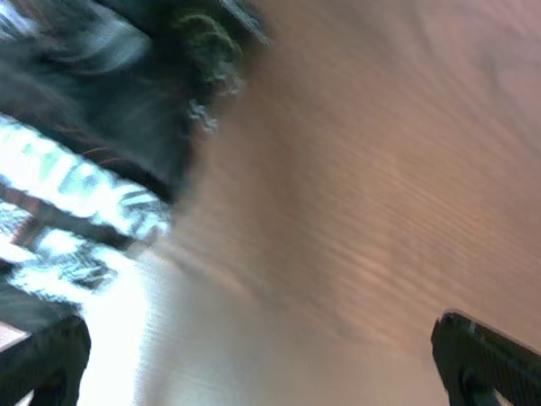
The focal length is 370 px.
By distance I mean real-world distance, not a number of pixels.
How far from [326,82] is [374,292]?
16.9 centimetres

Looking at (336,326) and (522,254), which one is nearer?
(336,326)

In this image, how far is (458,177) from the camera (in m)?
0.301

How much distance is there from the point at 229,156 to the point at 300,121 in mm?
57

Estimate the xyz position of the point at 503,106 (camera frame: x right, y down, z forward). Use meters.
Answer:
(0.190, -0.079, 0.300)

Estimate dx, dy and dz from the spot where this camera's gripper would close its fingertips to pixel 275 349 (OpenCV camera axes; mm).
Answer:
(7, 81, 191)

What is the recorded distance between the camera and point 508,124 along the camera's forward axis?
0.999 ft

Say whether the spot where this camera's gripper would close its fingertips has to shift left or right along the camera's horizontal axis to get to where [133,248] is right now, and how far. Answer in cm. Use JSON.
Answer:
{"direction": "left", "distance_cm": 8.5}

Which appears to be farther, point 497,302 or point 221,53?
point 497,302

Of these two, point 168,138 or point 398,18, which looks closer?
point 168,138

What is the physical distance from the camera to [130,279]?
253 mm

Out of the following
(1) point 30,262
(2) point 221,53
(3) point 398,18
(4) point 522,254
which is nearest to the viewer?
(1) point 30,262

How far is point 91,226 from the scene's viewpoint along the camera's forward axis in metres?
0.215

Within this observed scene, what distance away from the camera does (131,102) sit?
0.199m

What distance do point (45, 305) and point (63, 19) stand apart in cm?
16.3

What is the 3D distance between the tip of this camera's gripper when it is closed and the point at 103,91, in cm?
15.9

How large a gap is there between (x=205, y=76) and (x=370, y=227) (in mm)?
166

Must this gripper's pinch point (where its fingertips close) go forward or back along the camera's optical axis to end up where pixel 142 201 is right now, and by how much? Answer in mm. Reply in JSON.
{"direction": "forward", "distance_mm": 130}

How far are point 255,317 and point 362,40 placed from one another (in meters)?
0.220

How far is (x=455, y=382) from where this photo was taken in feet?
0.280

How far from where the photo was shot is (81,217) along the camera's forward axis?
0.691ft

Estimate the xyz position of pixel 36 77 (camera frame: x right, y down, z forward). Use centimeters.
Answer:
(-11.8, -6.4, 18.1)

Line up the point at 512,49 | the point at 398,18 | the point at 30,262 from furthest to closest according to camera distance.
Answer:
1. the point at 512,49
2. the point at 398,18
3. the point at 30,262

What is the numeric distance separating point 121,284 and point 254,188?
115mm

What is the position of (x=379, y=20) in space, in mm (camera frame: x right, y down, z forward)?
(79, -132, 267)

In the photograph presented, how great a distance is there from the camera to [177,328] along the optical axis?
0.873 ft

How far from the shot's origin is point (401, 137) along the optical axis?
284 mm
